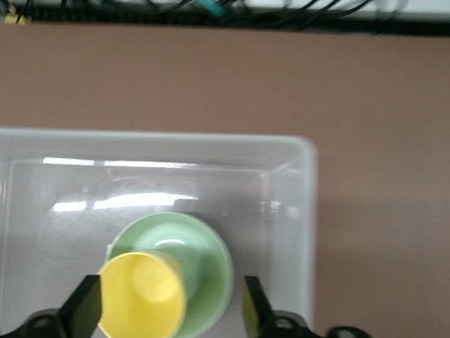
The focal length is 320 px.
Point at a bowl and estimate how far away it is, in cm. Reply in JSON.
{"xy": [207, 263], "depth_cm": 34.0}
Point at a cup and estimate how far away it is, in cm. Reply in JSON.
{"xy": [141, 309], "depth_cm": 31.3}
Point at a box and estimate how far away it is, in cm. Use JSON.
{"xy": [124, 136], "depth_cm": 26.2}
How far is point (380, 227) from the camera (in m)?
0.339
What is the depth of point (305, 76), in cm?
35.5
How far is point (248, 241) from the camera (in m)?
0.346
